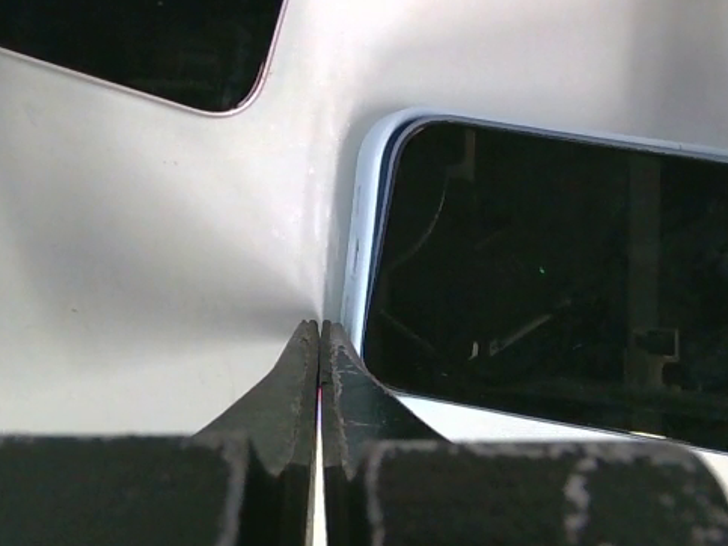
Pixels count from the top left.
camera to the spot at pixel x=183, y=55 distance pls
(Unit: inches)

4.9 inches.

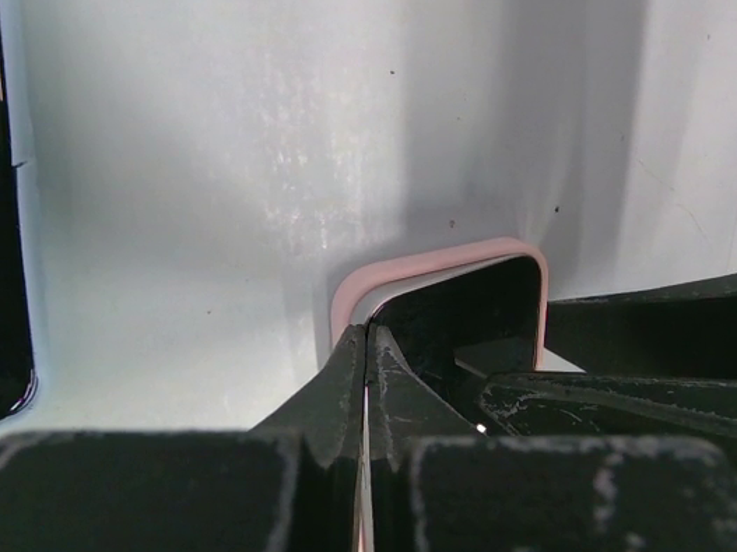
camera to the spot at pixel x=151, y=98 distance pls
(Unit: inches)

5.0 inches.

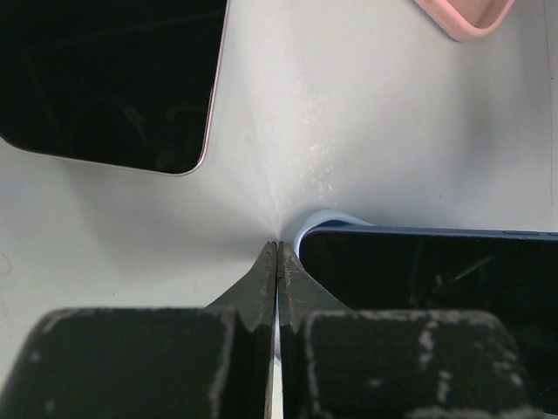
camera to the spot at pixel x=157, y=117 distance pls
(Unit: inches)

4.9 inches.

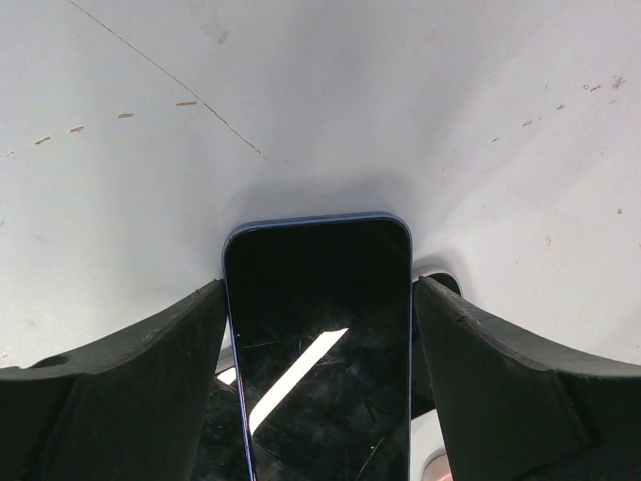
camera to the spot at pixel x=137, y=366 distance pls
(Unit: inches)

3.1 inches.

